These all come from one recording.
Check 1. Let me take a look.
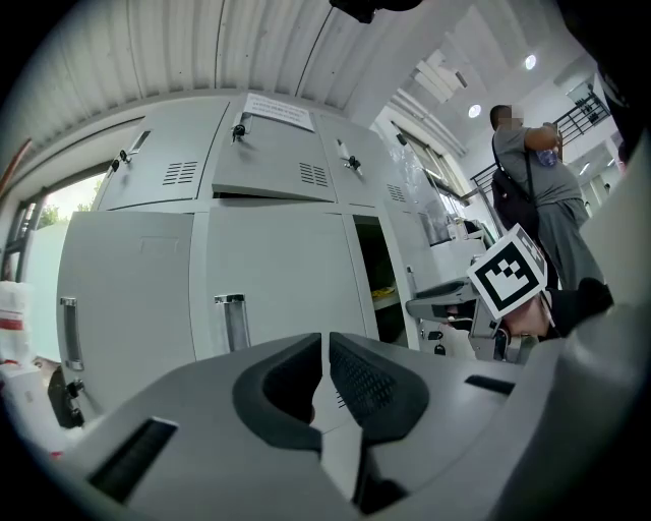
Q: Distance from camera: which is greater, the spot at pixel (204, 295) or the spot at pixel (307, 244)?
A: spot at pixel (307, 244)
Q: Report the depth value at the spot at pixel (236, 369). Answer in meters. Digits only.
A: 0.06
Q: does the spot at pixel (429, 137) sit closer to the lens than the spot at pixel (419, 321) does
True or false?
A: false
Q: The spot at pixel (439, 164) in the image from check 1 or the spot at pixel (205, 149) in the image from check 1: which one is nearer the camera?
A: spot at pixel (205, 149) in the image from check 1
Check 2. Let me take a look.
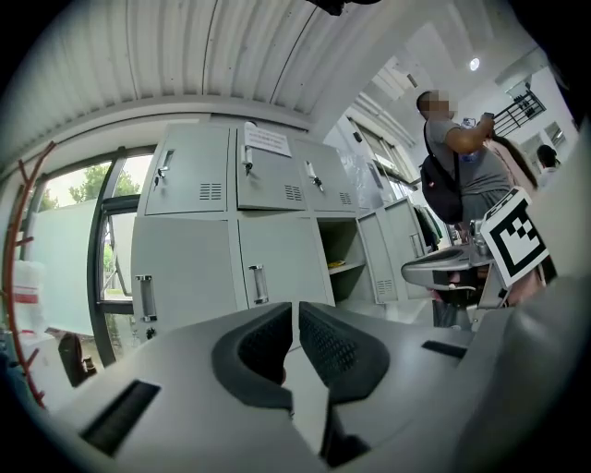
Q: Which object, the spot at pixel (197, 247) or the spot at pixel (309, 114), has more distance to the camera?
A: spot at pixel (309, 114)
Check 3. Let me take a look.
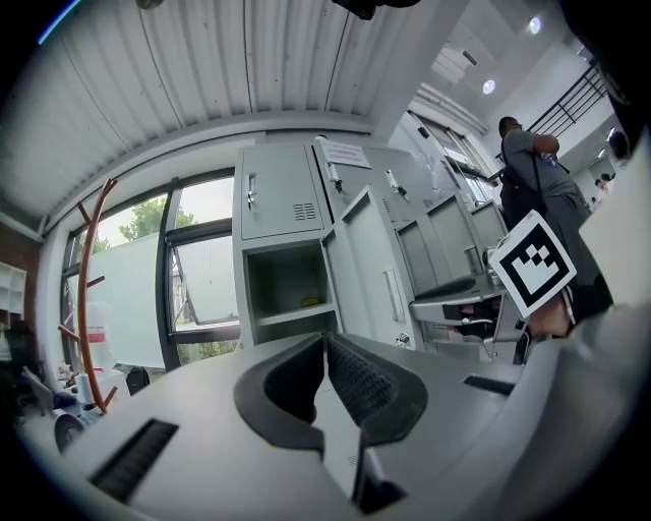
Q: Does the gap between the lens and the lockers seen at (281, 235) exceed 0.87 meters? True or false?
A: false
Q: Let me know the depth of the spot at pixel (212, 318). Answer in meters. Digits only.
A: 1.08
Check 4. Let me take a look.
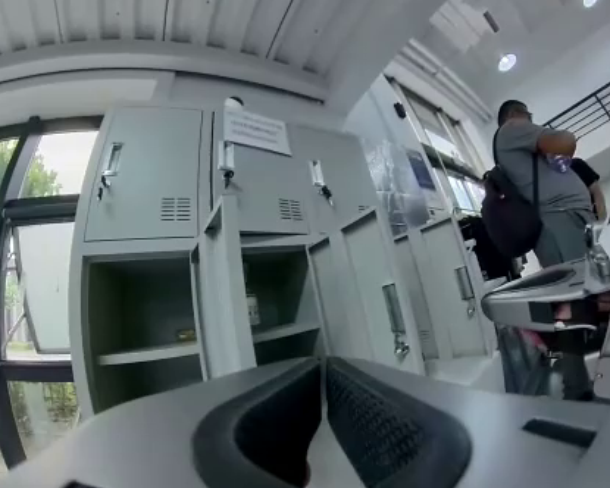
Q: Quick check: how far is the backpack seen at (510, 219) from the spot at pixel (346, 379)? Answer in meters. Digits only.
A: 1.22
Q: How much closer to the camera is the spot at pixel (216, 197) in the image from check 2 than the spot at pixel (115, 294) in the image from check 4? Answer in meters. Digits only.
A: 0.15
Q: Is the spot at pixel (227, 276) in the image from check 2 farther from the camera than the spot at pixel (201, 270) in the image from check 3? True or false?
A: false
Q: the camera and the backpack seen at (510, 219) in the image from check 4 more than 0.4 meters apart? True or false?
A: true
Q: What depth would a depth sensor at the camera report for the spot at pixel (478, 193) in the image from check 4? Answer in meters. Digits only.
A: 3.68
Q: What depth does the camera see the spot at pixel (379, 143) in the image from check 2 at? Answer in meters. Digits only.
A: 4.12
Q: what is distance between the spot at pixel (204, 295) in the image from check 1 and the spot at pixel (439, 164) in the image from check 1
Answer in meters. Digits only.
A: 6.16
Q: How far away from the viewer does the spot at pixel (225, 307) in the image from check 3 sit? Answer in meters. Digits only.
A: 1.11
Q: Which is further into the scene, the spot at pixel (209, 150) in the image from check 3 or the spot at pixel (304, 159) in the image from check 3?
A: spot at pixel (209, 150) in the image from check 3
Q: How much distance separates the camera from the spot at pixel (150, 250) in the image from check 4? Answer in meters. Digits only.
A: 0.44
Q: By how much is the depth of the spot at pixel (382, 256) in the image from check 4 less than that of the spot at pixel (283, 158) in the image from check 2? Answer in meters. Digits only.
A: 0.15
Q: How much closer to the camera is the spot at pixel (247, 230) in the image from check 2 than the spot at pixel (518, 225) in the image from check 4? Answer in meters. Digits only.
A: 0.37
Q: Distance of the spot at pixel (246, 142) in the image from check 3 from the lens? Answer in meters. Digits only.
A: 1.16
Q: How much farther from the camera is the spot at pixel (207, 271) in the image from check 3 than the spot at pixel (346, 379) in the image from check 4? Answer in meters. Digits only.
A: 1.05
